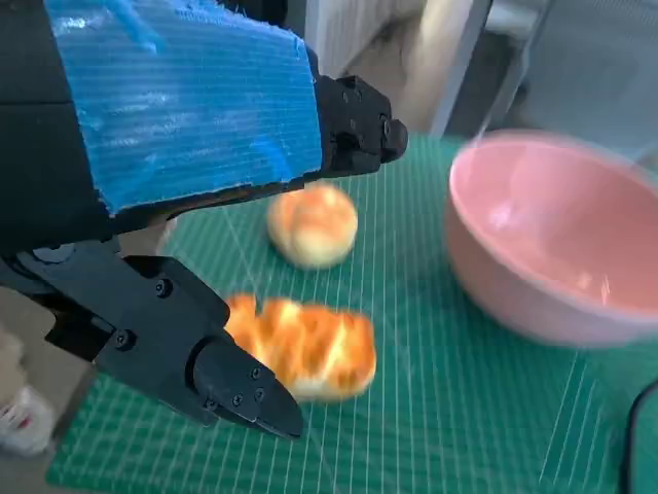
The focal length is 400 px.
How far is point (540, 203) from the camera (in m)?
0.39
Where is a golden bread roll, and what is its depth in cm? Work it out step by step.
Location: (312, 220)
Edge pixels: (272, 241), (356, 213)
Span in pixels = √((356 − 272)² + (241 − 213)²) = 89 px
Real span ≈ 7.6 cm
Depth = focal length × real span / span in pixels = 400 × 7.6 / 89 = 34.2 cm
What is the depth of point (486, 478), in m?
0.26
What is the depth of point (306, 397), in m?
0.25
